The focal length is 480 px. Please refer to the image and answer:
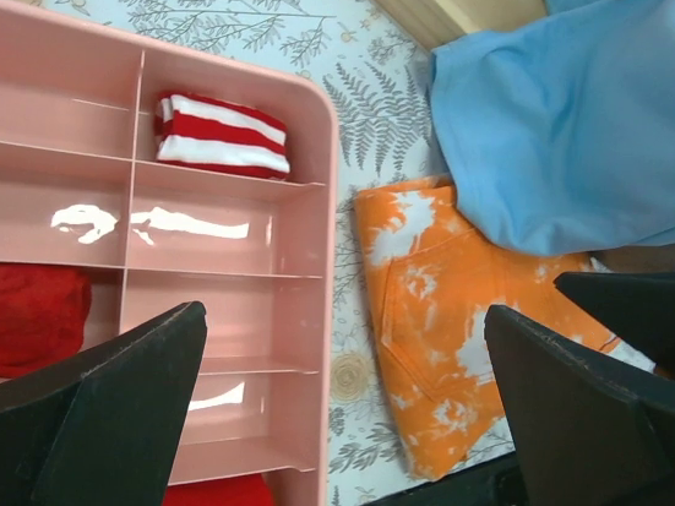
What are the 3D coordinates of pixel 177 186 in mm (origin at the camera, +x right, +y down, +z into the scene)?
(-106, -44, 322)

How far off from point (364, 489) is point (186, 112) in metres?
0.32

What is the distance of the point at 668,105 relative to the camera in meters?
0.34

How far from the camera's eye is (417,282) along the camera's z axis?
400 millimetres

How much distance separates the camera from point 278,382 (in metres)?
0.34

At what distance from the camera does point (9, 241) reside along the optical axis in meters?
0.29

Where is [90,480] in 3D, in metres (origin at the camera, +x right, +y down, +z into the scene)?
(-0.044, 0.041, 0.086)

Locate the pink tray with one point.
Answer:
(315, 205)

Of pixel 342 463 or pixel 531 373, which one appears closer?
pixel 531 373

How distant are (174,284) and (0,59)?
16.4 cm

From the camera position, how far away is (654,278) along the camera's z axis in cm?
27.2

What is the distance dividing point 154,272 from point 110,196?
5.7 centimetres

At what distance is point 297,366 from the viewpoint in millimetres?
322

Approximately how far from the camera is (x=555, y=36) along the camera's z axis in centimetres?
44.8

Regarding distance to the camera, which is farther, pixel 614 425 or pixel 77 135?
pixel 77 135

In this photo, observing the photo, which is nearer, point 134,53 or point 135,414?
point 135,414

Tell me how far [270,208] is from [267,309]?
0.08 meters

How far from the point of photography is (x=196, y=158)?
0.29 meters

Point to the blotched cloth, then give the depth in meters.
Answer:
(431, 327), 0.409 meters
